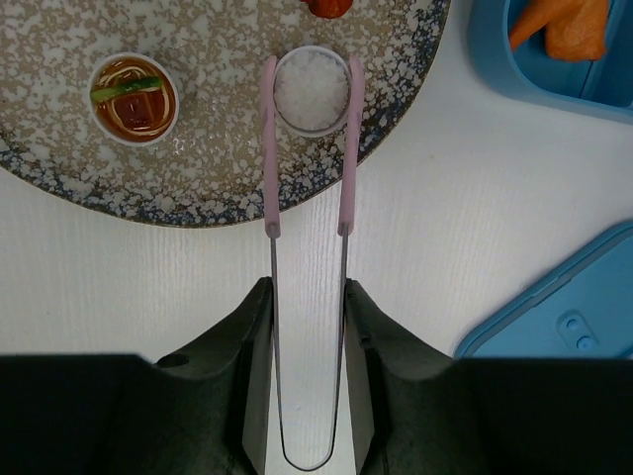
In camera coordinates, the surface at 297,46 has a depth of 8 inches.
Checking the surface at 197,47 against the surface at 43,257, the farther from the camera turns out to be the surface at 43,257.
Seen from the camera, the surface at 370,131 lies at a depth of 8 inches.
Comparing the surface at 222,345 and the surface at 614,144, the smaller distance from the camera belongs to the surface at 222,345.
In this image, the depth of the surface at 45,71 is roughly 8 inches.
